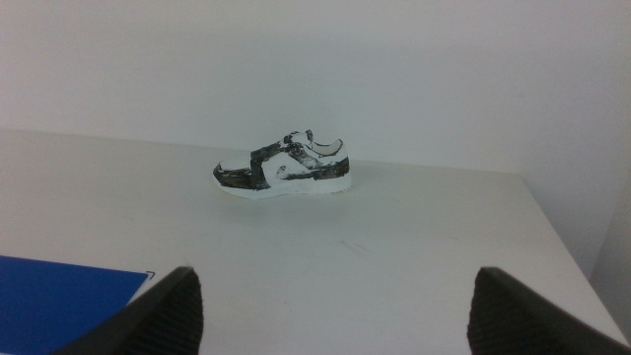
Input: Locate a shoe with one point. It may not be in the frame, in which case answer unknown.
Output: 284,167
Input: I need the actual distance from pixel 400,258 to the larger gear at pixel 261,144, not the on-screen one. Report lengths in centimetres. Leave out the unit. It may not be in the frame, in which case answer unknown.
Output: unknown
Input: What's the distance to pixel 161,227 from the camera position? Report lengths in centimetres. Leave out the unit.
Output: 46.6
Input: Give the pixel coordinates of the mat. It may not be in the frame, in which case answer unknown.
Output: 68,286
